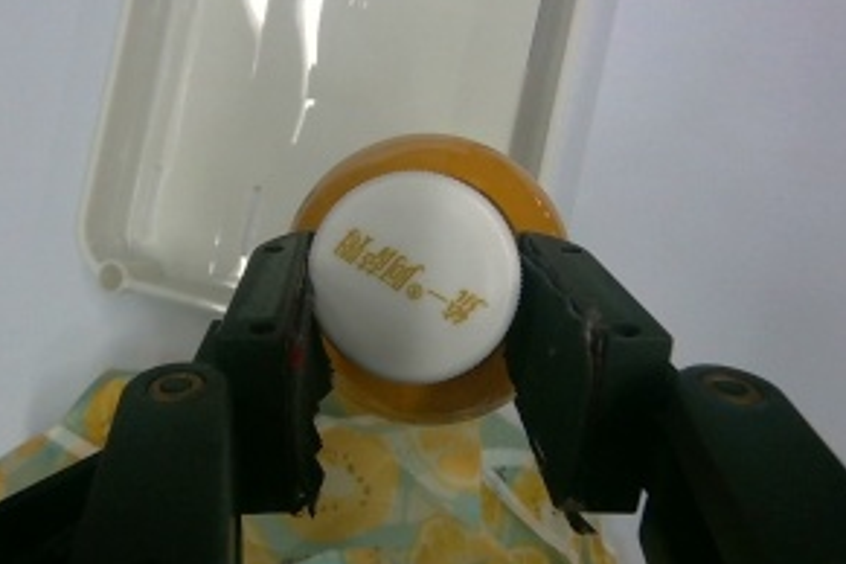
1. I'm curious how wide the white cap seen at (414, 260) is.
3.1 centimetres
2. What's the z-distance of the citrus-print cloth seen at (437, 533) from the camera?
24.0 centimetres
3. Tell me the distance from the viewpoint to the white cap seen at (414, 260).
9.4 centimetres
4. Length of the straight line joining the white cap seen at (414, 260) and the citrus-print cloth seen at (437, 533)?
18.0 centimetres
